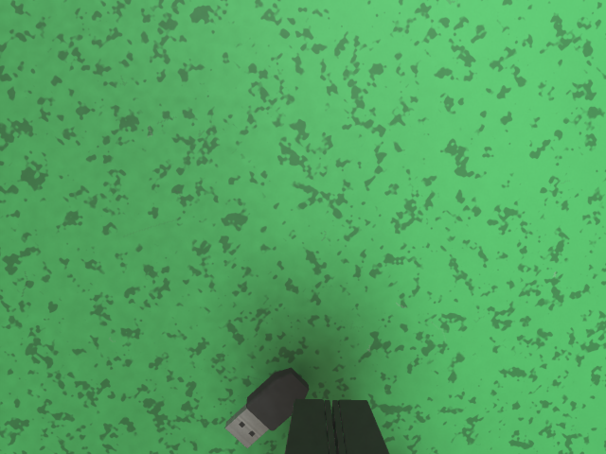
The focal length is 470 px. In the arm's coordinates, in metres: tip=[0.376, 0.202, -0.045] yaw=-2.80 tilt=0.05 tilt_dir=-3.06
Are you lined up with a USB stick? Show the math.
USB stick: pixel (267, 406)
Spot straight below the gripper: (317, 363)
Error right in the image: about -0.019 m
Error up in the image: about -0.012 m
Image right, in the arm's axes = (cos(yaw), sin(yaw)) = (cos(-2.80), sin(-2.80)) = (-0.942, -0.335)
Image up, in the arm's axes = (-sin(yaw), cos(yaw)) = (0.335, -0.942)
Move = error right * image right + error up * image up = -0.019 * (-0.942, -0.335) + (-0.012) * (0.335, -0.942) = (0.014, 0.018) m
New position = tip + move = (0.376, 0.202) + (0.014, 0.018) = (0.390, 0.220) m
Length of the move = sqrt(0.014^2 + 0.018^2) = 0.023 m
Lined up (within 0.02 m)? 0.023 >= 0.02, so no
